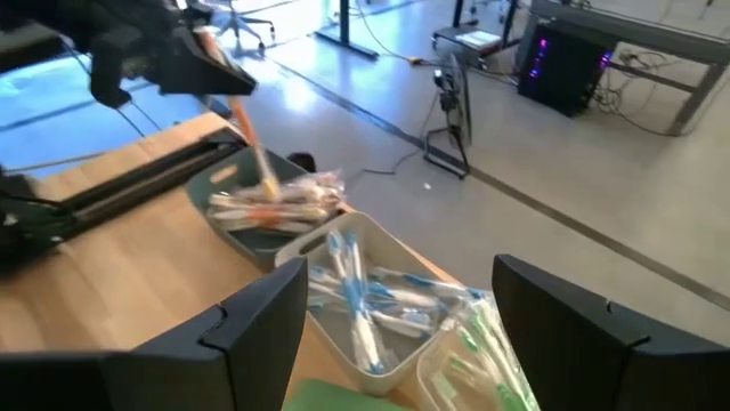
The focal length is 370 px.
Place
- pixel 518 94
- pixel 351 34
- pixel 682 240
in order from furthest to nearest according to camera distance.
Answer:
pixel 351 34 > pixel 518 94 > pixel 682 240

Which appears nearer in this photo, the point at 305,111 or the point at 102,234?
the point at 102,234

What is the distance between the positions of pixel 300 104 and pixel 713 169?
8.671 feet

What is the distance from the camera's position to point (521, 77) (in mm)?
2718

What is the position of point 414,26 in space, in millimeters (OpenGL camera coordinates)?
(412, 1746, -3608)

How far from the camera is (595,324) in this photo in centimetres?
6.5

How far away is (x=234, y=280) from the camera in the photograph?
0.51 m

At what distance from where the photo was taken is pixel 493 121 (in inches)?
98.18

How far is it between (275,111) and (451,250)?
1556mm

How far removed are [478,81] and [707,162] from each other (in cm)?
157.5

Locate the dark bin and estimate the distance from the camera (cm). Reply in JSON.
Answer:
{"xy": [228, 182], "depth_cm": 58.0}

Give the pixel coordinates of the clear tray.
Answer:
(439, 371)

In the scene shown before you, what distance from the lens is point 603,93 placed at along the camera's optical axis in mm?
2621

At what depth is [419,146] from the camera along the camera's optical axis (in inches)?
87.84

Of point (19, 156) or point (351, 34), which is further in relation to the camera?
point (351, 34)

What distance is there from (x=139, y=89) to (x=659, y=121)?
12.015ft

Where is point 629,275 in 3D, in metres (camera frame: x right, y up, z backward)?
(1.132, -0.313, -1.614)

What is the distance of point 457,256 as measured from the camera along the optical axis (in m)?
1.64

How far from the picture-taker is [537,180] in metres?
2.06

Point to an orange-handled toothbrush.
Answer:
(244, 121)
